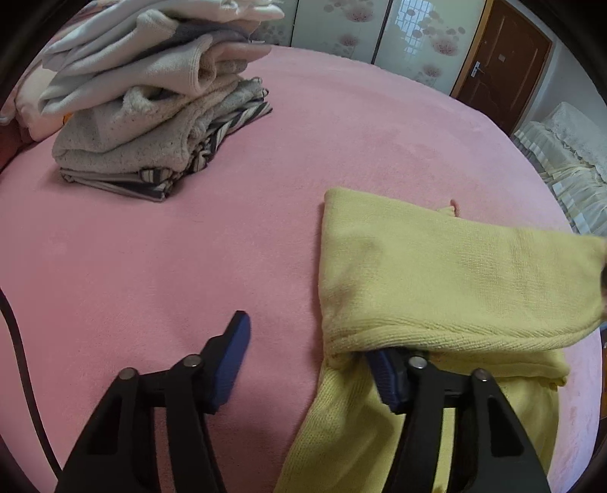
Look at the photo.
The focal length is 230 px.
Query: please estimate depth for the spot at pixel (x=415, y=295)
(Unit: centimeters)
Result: 10.4 cm.
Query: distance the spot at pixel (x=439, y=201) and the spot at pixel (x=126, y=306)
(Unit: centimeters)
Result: 30.6 cm.
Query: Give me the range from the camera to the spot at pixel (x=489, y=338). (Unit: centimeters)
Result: 7.8 cm.
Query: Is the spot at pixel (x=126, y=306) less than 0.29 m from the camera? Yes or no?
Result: Yes.
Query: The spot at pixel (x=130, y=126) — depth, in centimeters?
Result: 12.9 cm.
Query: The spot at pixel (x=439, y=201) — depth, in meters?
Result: 0.225 m.
